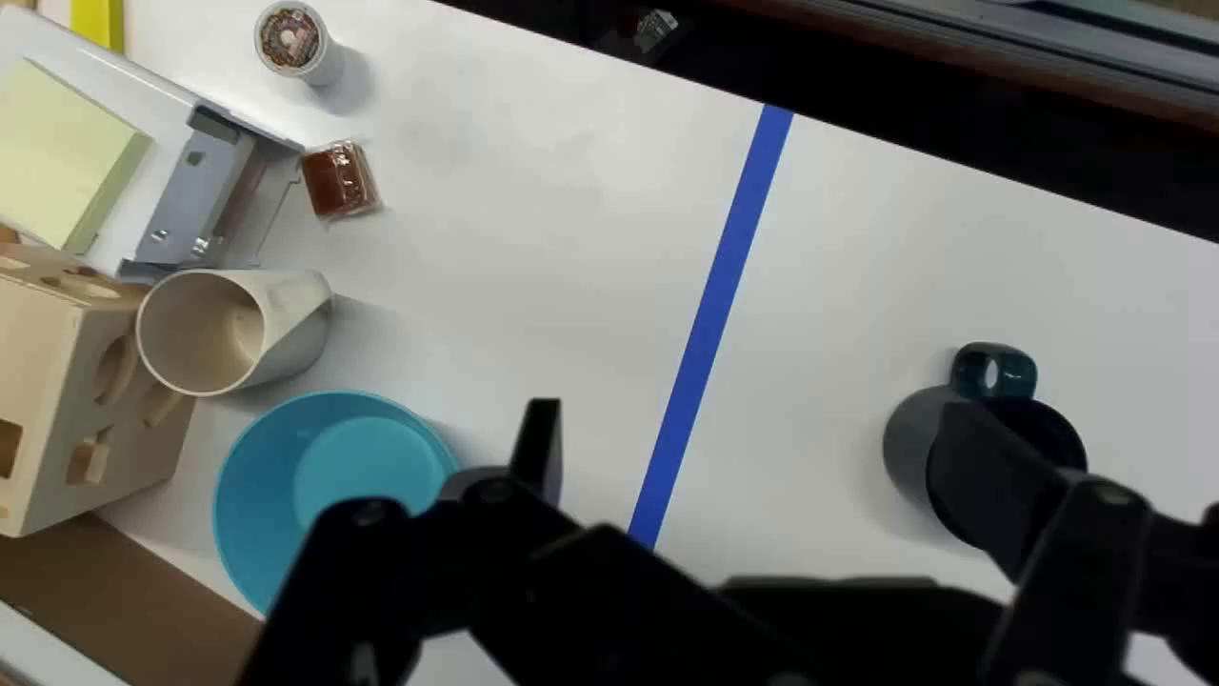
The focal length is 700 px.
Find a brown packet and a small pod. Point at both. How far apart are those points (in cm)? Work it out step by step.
Brown packet: pixel (338, 179), depth ≈ 53.7 cm
Small pod: pixel (290, 41), depth ≈ 50.6 cm
Difference in the image plane ≈ 9.5 cm
Depth difference = 53.7 - 50.6 = 3.1 cm
Straight-line distance = sqrt(difference in the image plane^2 + depth difference^2) = sqrt(9.5^2 + 3.1^2) = 10.0 cm
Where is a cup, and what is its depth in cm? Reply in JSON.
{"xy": [909, 442], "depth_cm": 48.6}
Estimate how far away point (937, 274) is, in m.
0.53
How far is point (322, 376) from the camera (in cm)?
55.1
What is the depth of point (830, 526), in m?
0.54
